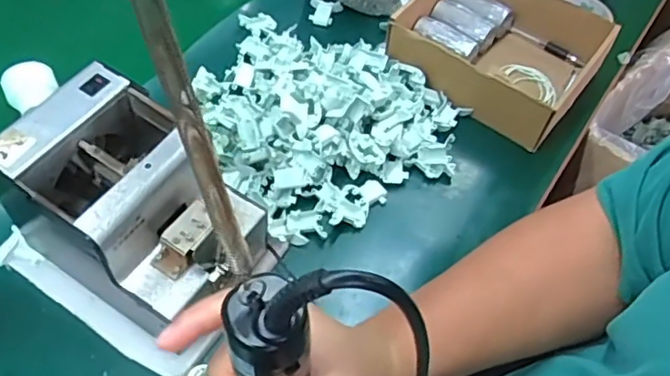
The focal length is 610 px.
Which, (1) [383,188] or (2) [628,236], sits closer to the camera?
(2) [628,236]

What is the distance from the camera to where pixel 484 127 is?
0.70 meters

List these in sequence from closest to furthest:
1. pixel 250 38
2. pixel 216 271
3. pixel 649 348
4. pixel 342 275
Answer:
1. pixel 342 275
2. pixel 649 348
3. pixel 216 271
4. pixel 250 38

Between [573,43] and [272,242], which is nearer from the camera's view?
[272,242]

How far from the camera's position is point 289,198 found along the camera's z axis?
0.61m

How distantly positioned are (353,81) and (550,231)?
302 mm

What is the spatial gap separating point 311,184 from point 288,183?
0.079 feet

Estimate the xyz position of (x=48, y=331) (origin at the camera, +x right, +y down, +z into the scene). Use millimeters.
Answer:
(-248, 125, 525)

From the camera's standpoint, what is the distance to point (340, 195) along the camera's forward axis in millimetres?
621

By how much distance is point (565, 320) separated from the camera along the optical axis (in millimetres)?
413

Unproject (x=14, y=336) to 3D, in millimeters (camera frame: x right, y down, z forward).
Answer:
(-276, 128, 521)

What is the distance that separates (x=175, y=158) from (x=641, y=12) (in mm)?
707

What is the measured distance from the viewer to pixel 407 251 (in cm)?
60.8

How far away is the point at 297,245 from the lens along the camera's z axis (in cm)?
59.4

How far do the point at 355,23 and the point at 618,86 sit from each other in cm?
34.0

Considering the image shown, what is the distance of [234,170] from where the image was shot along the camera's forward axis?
2.029ft

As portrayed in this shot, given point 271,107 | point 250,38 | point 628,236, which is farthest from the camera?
point 250,38

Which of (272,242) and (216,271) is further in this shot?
(272,242)

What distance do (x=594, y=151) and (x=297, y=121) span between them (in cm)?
36.0

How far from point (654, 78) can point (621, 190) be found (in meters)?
0.48

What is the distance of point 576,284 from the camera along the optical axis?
0.42 metres

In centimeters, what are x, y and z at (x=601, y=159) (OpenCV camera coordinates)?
(31.6, -3.3, 73.2)

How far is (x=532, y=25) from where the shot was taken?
0.76m
